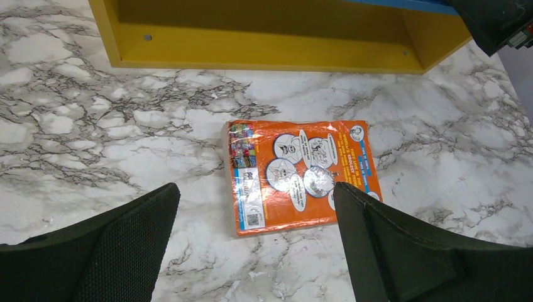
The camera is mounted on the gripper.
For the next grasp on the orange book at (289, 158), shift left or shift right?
right
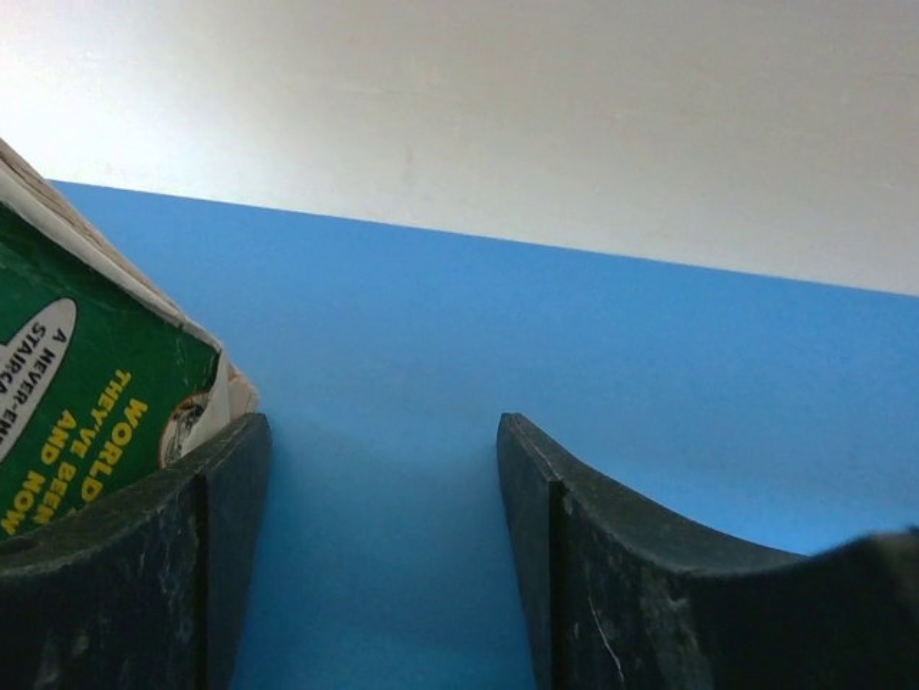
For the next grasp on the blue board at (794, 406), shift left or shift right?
right
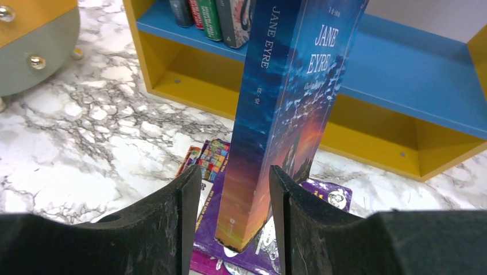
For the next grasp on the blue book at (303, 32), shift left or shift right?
right
